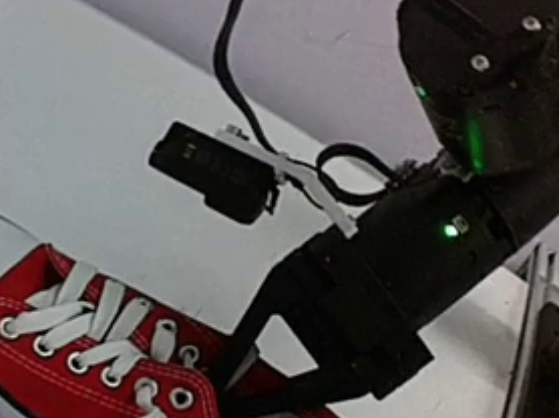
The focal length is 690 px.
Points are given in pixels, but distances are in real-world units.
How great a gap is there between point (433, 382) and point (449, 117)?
345 millimetres

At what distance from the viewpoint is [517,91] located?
0.696 ft

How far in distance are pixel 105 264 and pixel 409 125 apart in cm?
39.4

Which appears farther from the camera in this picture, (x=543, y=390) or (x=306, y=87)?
(x=306, y=87)

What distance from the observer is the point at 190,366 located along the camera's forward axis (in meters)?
0.292

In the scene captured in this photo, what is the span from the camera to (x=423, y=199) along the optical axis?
0.275 meters

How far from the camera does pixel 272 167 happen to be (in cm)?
29.8

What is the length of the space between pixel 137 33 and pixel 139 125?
24.7 centimetres

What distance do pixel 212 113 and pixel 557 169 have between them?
48.6 cm

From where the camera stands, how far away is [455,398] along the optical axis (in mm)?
521

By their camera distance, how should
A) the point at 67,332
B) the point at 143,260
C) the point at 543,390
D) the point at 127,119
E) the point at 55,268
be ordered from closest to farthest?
1. the point at 67,332
2. the point at 55,268
3. the point at 143,260
4. the point at 543,390
5. the point at 127,119

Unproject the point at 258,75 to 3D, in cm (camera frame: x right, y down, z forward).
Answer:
(-2.2, -15.3, 77.8)

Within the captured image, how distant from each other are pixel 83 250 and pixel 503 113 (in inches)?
13.32

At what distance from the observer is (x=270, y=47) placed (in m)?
0.759

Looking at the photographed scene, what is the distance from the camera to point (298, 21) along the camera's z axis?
736 mm

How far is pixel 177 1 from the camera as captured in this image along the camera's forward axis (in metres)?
0.785

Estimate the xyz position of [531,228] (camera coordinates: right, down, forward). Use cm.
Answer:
(10.4, 0.8, 27.0)

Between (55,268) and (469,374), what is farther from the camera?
(469,374)

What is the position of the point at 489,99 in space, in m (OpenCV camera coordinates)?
(0.068, -0.034, 0.212)

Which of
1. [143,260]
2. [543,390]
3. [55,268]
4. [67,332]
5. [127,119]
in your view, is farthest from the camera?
[127,119]

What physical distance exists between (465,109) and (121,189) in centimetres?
37.3

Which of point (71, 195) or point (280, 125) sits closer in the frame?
point (71, 195)

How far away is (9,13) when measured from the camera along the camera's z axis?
706mm
